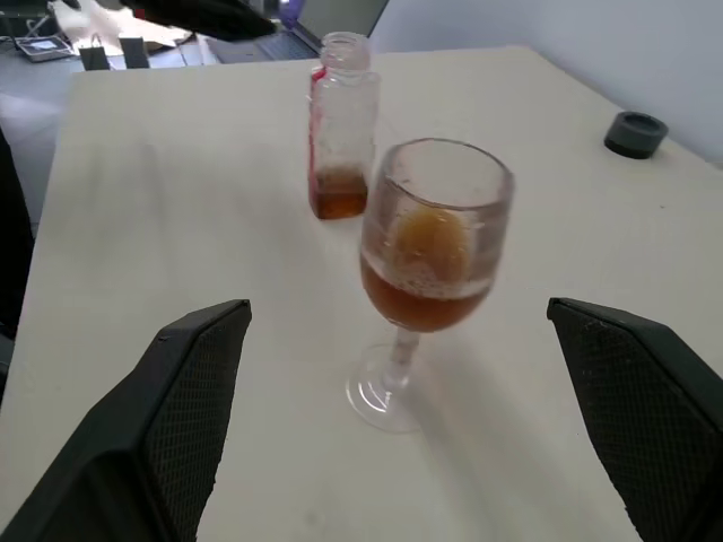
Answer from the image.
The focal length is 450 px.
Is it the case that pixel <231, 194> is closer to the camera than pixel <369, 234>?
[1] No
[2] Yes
[1]
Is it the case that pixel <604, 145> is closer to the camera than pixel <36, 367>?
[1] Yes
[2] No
[2]
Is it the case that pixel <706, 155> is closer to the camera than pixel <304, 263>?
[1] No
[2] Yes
[1]
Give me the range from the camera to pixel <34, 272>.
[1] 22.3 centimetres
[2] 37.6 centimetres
[2]
